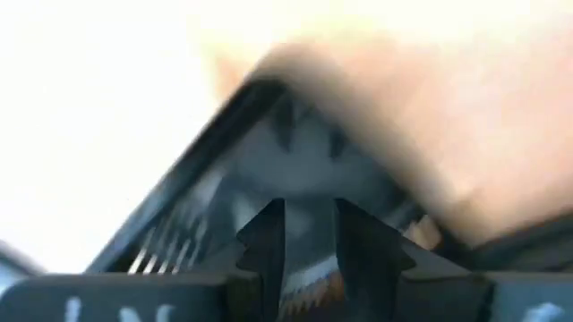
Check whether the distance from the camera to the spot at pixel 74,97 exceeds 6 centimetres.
Yes
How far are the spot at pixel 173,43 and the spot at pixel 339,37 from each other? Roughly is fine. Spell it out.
Six centimetres
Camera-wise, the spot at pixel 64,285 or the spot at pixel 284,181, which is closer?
The spot at pixel 64,285
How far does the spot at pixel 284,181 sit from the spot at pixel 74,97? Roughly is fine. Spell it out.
Nine centimetres
